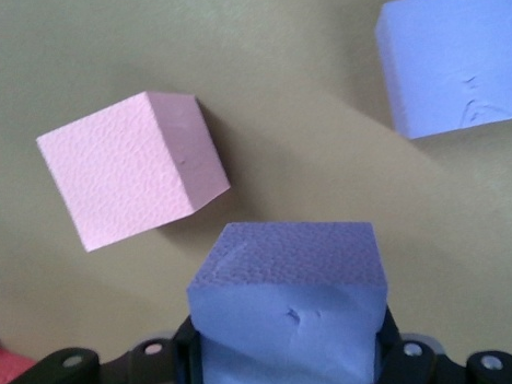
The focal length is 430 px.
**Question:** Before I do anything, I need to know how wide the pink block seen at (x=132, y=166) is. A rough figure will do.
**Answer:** 0.08 meters

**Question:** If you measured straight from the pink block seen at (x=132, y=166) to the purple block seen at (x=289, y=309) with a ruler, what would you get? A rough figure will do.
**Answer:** 0.12 meters

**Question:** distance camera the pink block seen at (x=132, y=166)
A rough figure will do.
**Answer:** 0.20 meters

